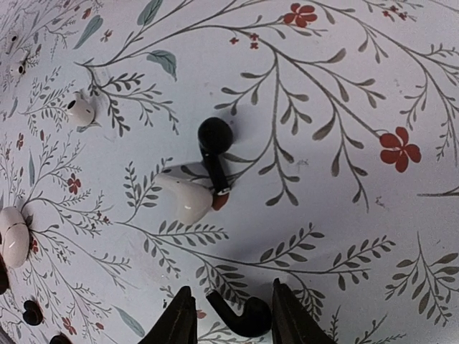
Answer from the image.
In this image, how far are the gripper's fingertips from the black earbud at <244, 318>? I need it in metres. Return JSON.
Answer: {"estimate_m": 0.016}
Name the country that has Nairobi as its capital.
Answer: Nairobi is the capital of Kenya.
How far is the white earbud at <186, 199> from where the fingertips are? I need it in metres. Return JSON.
Answer: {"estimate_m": 0.045}
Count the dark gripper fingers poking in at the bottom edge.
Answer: Two fingers
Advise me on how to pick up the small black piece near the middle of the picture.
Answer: Grip it lightly by its narrow stem and avoid squeezing the rounded end.
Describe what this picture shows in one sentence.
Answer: Several small black and white pieces that look like earbuds are scattered over a pale surface printed with leafy vines and red flowers.
